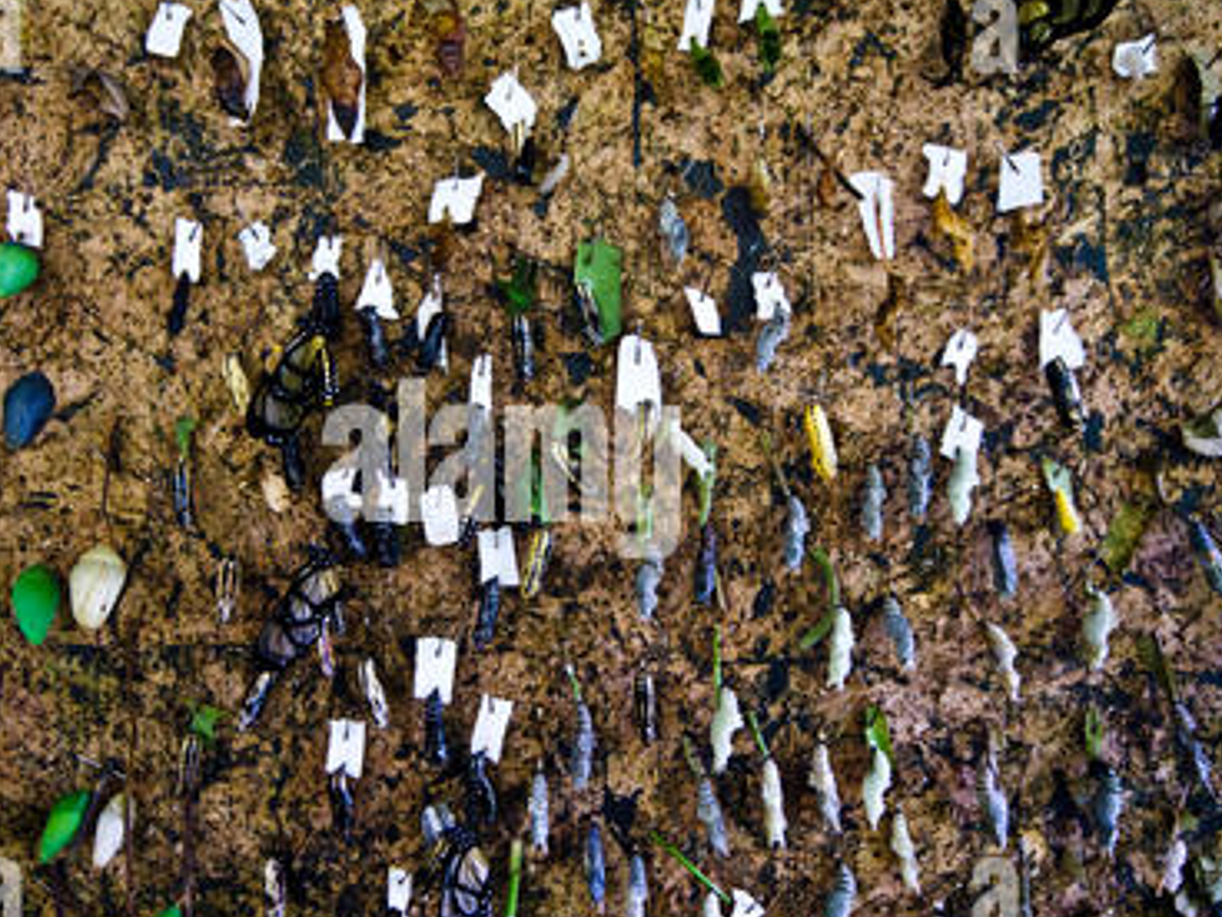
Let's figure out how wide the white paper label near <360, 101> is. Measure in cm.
1.4 centimetres
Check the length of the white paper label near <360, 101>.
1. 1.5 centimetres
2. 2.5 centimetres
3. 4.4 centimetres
3. 4.4 centimetres
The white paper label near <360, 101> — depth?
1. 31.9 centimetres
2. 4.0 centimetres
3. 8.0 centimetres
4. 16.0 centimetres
1. 31.9 centimetres
